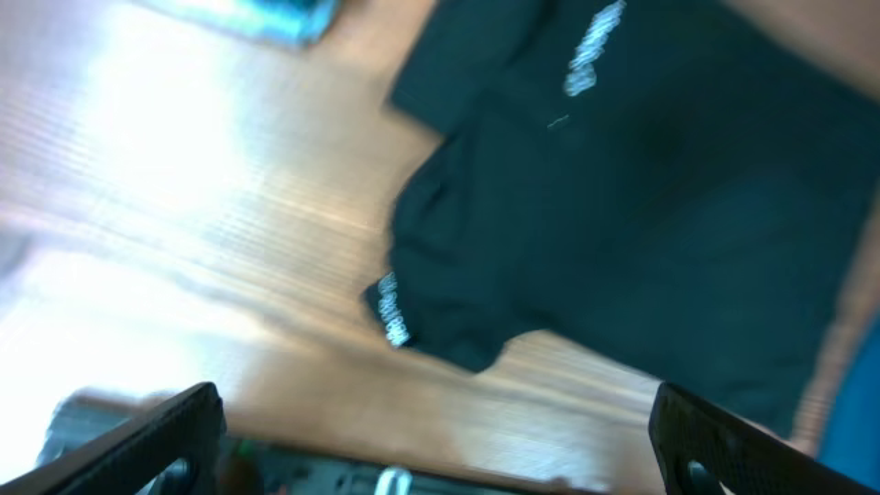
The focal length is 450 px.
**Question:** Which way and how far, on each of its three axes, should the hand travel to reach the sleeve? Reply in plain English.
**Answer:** The sleeve is 3.5 cm right, 7.1 cm up and 40.6 cm forward.

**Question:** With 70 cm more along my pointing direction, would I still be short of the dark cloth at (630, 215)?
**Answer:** No.

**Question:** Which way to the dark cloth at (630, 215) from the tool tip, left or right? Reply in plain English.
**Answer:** Should be right.

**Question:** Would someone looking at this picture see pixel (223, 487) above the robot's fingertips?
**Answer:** No.

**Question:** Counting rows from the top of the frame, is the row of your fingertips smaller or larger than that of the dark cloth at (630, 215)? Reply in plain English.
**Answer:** The row number is larger for the fingertips.

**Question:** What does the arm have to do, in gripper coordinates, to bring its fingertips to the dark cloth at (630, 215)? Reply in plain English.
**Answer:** Using the gripper's own axes, the move from the fingertips to the dark cloth at (630, 215) is 20.2 cm right, 10.5 cm down and 37.2 cm forward.

